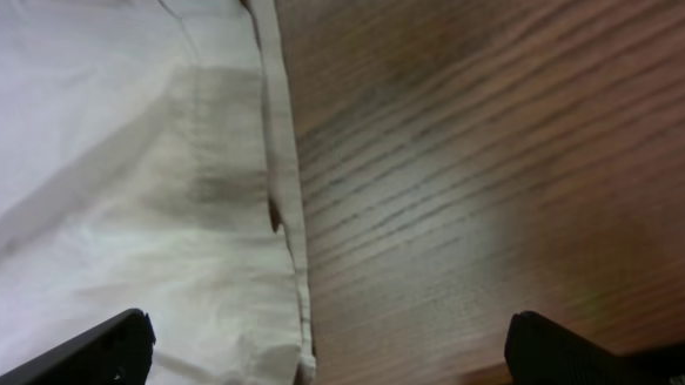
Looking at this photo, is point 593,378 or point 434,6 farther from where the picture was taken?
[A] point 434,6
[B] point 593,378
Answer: A
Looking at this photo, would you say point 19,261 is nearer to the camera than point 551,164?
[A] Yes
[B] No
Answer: B
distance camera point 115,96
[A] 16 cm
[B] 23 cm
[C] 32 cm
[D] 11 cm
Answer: A
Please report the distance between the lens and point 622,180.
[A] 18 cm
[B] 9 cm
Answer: A
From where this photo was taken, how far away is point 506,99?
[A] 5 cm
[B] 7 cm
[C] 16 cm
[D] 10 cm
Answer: C
